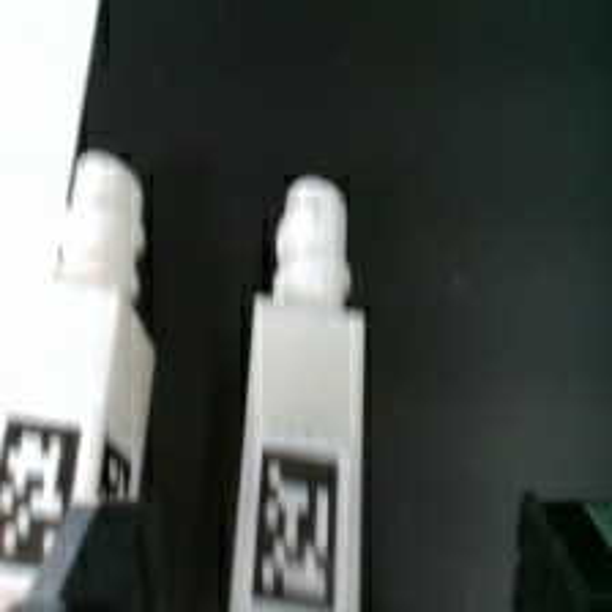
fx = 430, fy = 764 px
[request] From where this photo was taken, how far away is the point at <558, 269>?
a. 6.0in
b. 4.3in
c. 3.0in
[reply] a
[request] What is the distance between the point at <416, 315> and the point at <419, 233>, measured point to point?
[reply] 0.7in
[request] Compute the depth of the point at <446, 53> in camera coordinates.
a. 13.0in
b. 24.9in
c. 6.8in
[reply] c
[request] Identify whichever of the point at <419, 233> and the point at <307, 225> lies farther from the camera.
a. the point at <419, 233>
b. the point at <307, 225>
[reply] a
